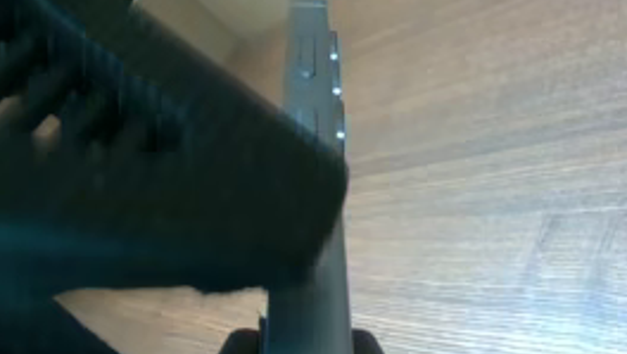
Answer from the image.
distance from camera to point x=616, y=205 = 342 millimeters
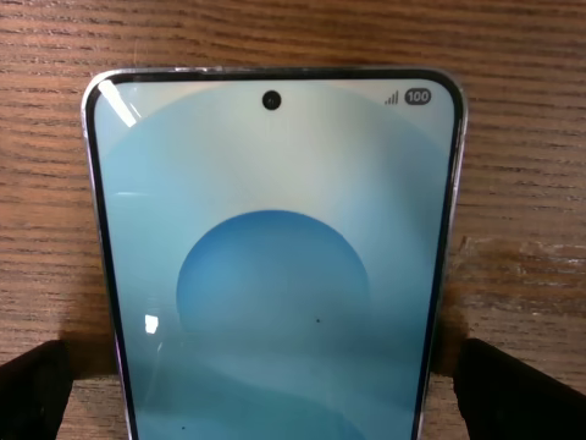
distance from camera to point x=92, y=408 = 98 millimeters
